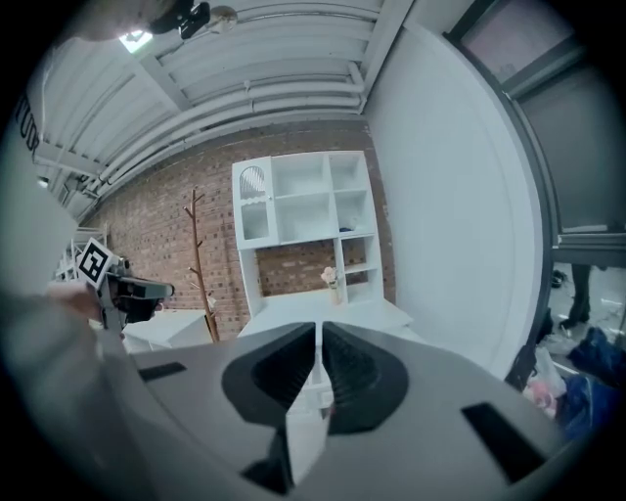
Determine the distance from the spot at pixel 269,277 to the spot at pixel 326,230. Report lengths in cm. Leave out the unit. 65.2
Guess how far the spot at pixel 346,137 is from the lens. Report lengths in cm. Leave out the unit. 130.4
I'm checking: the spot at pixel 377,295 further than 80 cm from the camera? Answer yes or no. yes
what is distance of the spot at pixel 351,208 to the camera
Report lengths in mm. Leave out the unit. 1226
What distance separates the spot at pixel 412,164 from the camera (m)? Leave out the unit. 0.889
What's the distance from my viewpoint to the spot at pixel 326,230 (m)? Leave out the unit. 1.221
